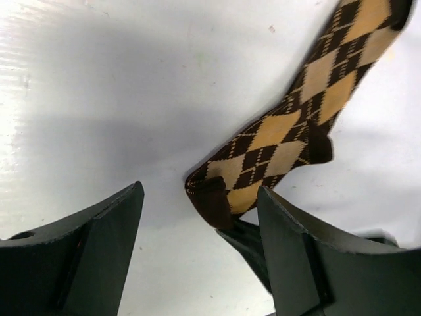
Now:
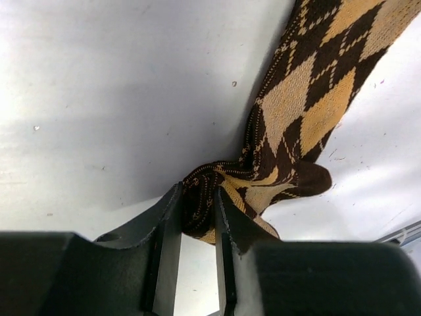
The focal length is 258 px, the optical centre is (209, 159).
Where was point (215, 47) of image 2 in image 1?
[240, 102]
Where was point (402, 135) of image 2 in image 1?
[359, 171]
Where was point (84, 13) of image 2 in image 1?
[185, 82]
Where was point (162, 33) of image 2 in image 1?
[216, 93]
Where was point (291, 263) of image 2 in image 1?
on the gripper
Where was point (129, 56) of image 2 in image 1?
[199, 103]
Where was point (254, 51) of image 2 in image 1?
[259, 105]
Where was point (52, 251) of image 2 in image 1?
on the gripper
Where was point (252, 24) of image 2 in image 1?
[258, 92]
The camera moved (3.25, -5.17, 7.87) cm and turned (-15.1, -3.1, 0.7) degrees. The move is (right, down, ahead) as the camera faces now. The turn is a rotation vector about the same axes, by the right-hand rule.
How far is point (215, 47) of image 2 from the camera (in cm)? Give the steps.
Match in image 1: (240, 102)
Lens distortion: small
Without the rotation = (240, 102) rotated by (15.1, 3.1, -0.7) degrees = (257, 23)
Parallax in x = 257 - 215 = 42 px
Pixels from centre = 257 - 209 = 48 px
Depth = (focal length * move right - pixels from centre * move ahead) / parallax = (258 * 3.25 - 48 * 7.87) / 42 = (838.5 - 377.76) / 42 = 460.74 / 42 = 11.0 cm
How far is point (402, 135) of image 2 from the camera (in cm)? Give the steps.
Match in image 1: (359, 171)
Lens distortion: small
Without the rotation = (359, 171) rotated by (15.1, 3.1, -0.7) degrees = (382, 99)
Parallax in y = 99 - 135 = -36 px
Pixels from centre = 99 - 159 = -60 px
Depth = (focal length * move down - pixels from centre * move ahead) / parallax = (258 * (-5.17) - (-60) * 7.87) / (-36) = (-1333.86 - (-472.2)) / (-36) = -861.66 / (-36) = 23.9 cm
